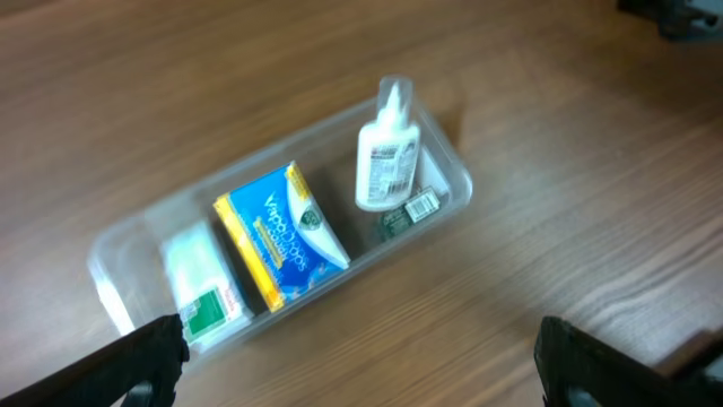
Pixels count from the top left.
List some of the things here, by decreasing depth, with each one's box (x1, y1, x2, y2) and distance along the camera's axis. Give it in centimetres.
- white glue bottle: [356, 76, 420, 211]; 35.0 cm
- blue and yellow box: [214, 162, 349, 312]; 33.4 cm
- white and green package: [162, 222, 250, 352]; 32.0 cm
- clear plastic bin: [88, 99, 472, 341]; 31.6 cm

